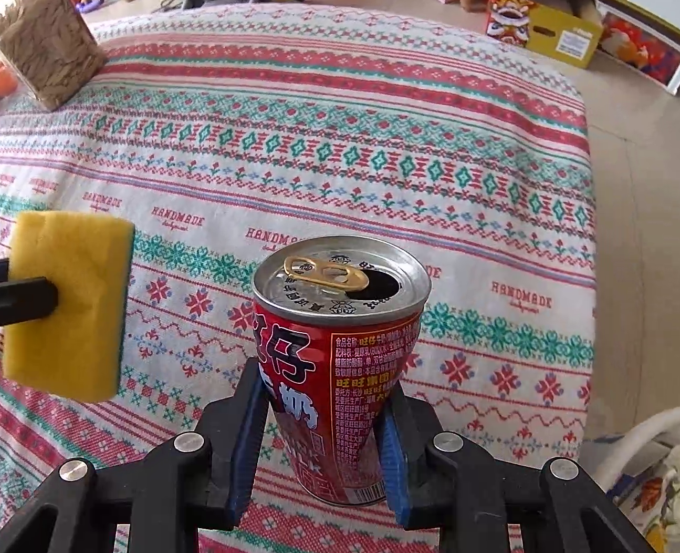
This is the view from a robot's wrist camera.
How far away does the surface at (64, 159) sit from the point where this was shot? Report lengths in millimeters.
227 mm.
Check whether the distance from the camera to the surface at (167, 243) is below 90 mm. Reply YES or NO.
NO.
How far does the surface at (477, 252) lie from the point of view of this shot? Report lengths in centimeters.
19.2 cm.
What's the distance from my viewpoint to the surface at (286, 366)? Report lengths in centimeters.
8.6 cm.
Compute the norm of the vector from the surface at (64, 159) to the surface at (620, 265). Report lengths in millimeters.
801 mm.
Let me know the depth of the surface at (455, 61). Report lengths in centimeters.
25.2 cm.
